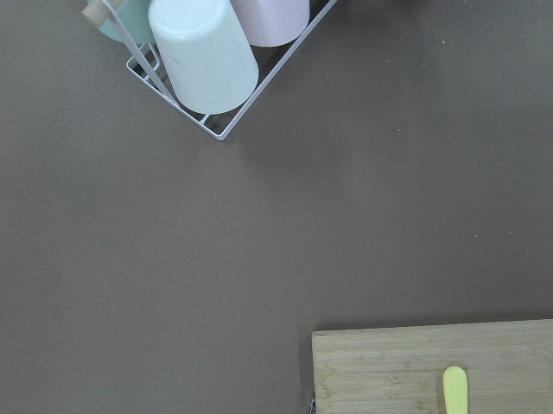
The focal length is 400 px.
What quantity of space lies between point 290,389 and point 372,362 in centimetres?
8.5

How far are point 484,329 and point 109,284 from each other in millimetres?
372

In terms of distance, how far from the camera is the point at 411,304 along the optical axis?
1.317ft

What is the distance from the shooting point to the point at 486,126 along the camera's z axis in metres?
0.422

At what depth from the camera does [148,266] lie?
0.414 meters

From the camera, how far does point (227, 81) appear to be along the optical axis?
314 millimetres

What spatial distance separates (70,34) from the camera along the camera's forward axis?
1.476 feet

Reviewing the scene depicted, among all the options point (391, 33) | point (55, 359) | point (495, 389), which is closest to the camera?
point (495, 389)

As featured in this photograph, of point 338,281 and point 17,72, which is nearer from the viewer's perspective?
point 338,281

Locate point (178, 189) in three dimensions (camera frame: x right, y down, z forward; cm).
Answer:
(-10.4, -2.1, 42.4)

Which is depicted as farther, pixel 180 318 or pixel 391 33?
pixel 391 33

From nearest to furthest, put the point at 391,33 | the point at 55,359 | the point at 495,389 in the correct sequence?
the point at 495,389
the point at 55,359
the point at 391,33

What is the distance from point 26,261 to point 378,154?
1.262 feet

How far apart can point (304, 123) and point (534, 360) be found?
12.58 inches

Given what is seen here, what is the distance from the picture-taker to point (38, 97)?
0.441 meters

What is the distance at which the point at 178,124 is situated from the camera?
17.04 inches

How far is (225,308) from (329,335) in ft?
0.349

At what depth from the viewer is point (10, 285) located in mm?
416

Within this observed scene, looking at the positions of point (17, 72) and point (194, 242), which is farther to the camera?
point (17, 72)

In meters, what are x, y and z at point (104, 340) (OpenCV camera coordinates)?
(-0.175, 0.133, 0.406)

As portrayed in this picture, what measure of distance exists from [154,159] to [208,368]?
0.223m

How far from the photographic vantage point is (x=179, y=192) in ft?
1.389

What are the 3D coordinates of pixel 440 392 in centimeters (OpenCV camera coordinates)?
(15.3, 17.1, 37.5)
